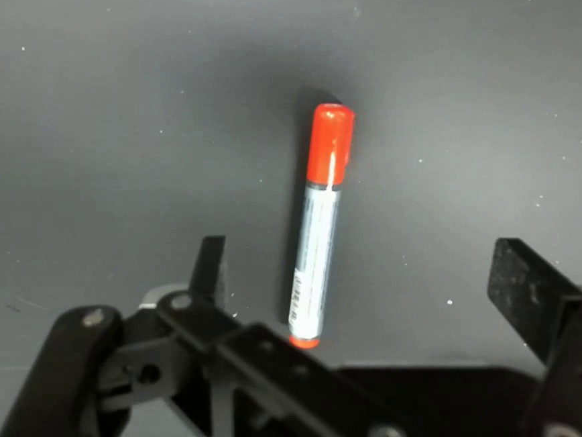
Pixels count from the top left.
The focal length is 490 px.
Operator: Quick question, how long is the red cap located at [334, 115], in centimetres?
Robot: Approx. 3.9 centimetres.
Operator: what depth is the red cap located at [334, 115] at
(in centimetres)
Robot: Approx. 22.7 centimetres.
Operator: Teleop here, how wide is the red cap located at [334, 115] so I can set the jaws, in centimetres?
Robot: Approx. 1.9 centimetres.
